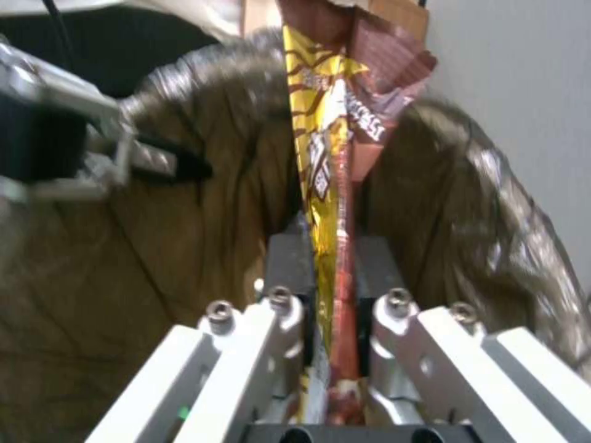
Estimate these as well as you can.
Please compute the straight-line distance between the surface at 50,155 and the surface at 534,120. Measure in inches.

35 in

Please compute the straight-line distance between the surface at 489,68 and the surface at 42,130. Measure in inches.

35 in

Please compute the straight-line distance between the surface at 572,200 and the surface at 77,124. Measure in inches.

36 in

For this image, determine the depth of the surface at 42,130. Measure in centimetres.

13 cm

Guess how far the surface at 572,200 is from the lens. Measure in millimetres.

693 mm

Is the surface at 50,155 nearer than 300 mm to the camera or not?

yes

